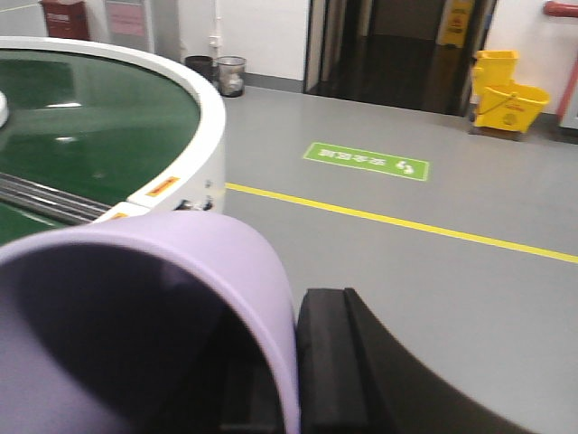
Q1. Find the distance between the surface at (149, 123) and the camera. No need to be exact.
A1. around 1.18 m

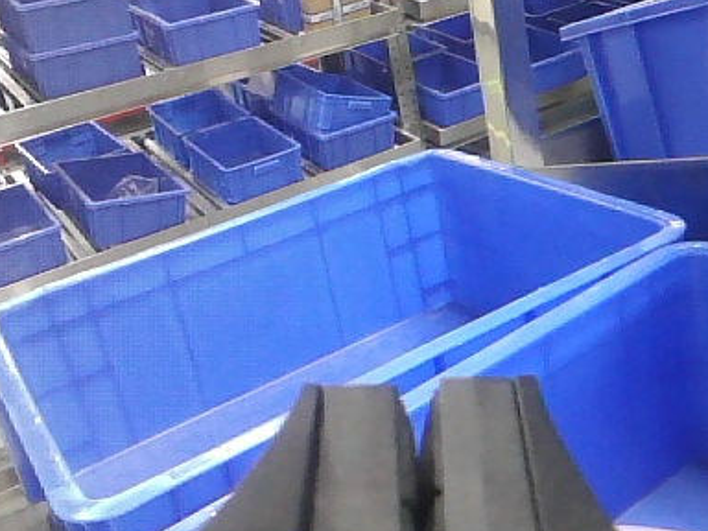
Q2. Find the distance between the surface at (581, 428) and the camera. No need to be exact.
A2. around 0.54 m

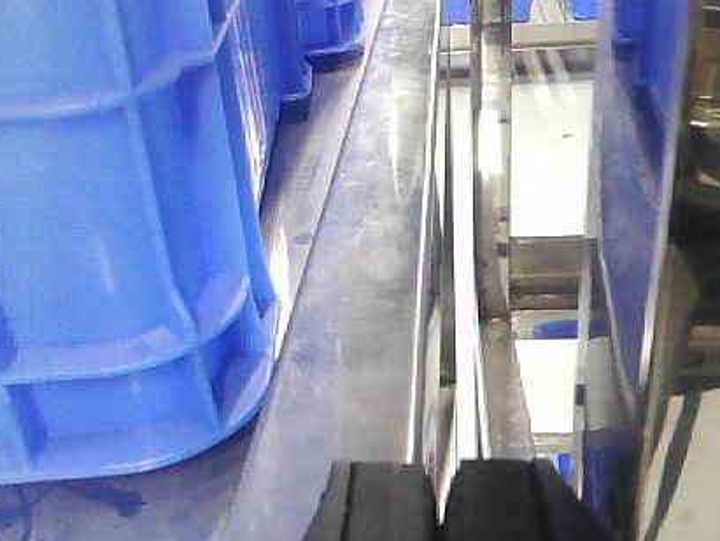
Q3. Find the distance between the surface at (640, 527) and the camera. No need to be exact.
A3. around 0.14 m

